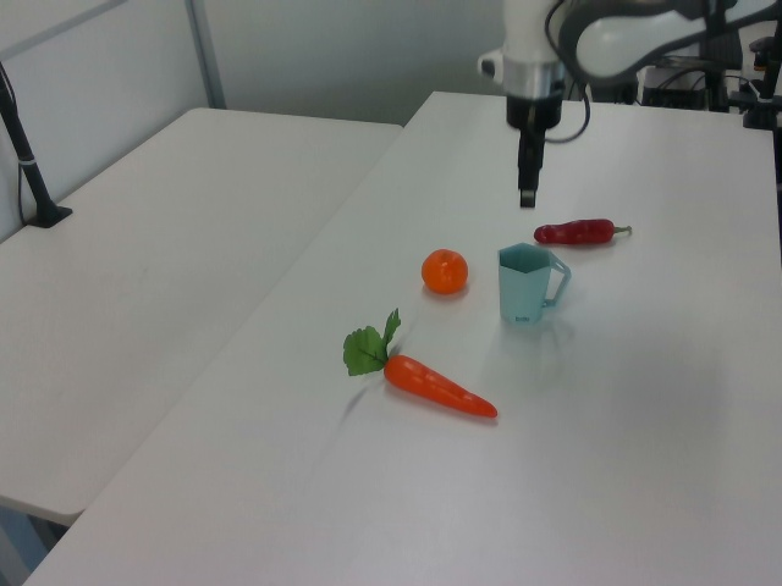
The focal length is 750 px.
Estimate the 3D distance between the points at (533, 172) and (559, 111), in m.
0.088
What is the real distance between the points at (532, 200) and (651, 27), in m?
0.307
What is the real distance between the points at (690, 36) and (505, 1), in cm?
23.2
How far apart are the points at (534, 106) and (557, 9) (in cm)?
13.6
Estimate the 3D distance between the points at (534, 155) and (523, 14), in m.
0.182
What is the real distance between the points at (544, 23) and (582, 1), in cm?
7.2
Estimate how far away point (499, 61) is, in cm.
98.3
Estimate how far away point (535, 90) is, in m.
0.960
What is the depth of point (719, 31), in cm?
79.8
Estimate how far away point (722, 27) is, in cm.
79.4
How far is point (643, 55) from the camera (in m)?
0.820
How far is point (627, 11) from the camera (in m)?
0.800
